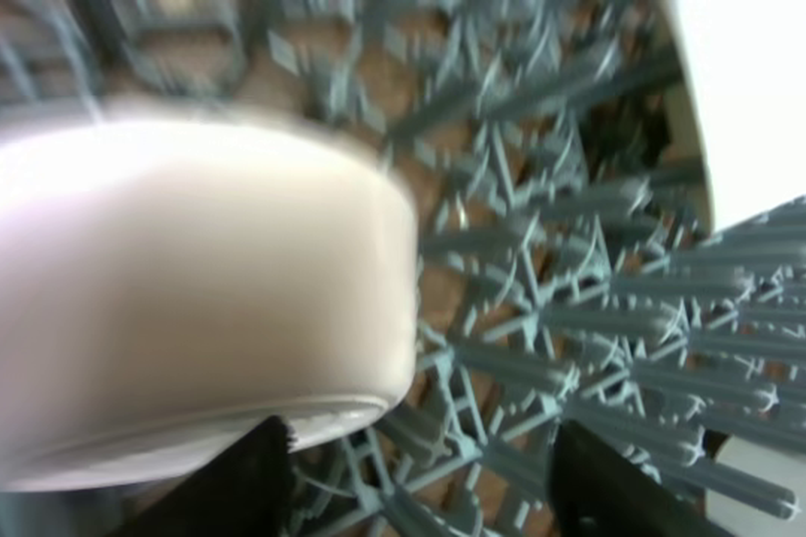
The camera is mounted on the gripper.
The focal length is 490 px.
<question>Which way should a virtual pan shift the view, left or right, so that the white bowl at (182, 251) drifts toward the centre?</question>
<answer>Left</answer>
<question>If someone accidentally deleted half the image and the part of the white bowl at (182, 251) survived, which half went, right or left?</question>
<answer>Right</answer>
<question>Starting from the centre of the picture, which direction leads away from the grey lattice dish rack at (564, 202), right or left?</question>
<answer>Left</answer>
